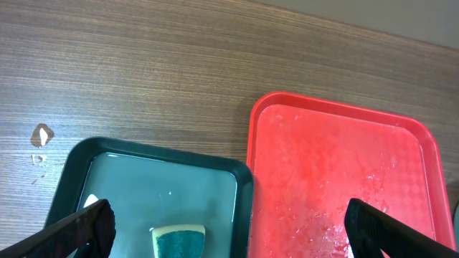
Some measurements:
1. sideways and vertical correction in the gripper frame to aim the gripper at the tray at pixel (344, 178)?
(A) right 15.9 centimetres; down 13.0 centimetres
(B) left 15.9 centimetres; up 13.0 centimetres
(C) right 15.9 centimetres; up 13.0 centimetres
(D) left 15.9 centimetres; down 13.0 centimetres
(A)
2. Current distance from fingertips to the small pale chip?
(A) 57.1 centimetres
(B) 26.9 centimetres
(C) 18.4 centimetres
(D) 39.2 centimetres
(B)
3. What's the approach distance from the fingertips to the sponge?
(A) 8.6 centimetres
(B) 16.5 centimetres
(A)
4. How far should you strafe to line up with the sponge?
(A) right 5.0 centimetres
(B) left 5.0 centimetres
(B)
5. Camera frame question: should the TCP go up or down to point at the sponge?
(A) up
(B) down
(B)
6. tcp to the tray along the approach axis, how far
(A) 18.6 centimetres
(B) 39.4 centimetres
(A)
